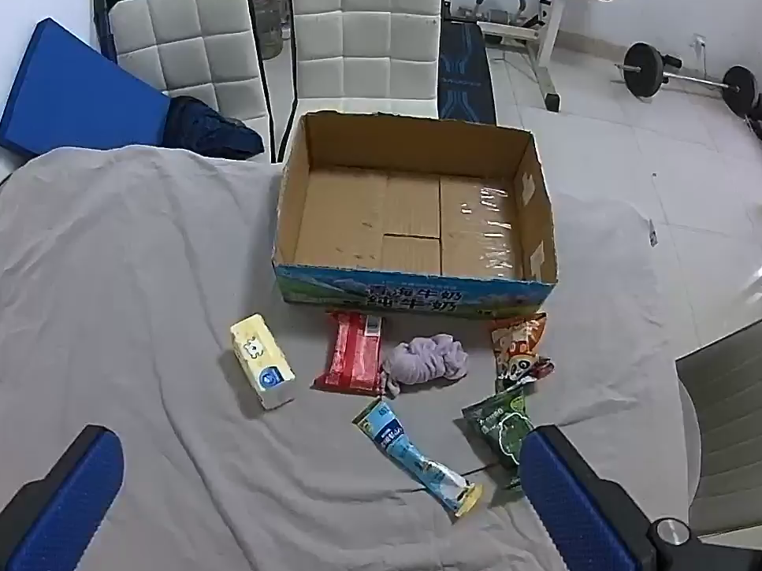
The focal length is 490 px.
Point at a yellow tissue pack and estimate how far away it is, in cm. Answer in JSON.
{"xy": [264, 359], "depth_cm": 50.0}
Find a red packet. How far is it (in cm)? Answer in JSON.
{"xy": [351, 353], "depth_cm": 54.1}
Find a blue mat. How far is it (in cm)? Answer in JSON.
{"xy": [79, 96], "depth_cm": 85.4}
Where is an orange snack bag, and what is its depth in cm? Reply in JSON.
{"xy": [521, 350], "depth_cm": 52.3}
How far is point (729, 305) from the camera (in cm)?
132.0
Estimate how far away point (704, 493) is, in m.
0.646
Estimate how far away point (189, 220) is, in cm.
67.1
